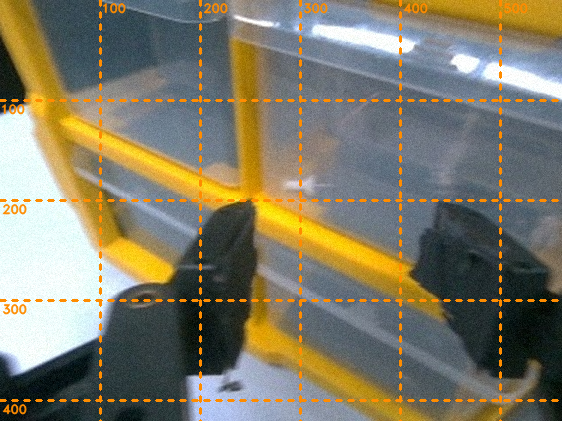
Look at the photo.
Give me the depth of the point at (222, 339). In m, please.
0.076 m

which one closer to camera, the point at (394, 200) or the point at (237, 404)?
The point at (394, 200)

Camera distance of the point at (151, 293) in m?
0.069 m

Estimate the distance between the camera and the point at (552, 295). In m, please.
0.067 m

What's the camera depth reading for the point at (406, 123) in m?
0.106 m

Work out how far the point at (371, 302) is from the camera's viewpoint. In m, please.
0.144 m

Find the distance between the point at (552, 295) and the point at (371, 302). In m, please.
0.081 m

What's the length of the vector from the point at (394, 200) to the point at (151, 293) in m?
0.076 m

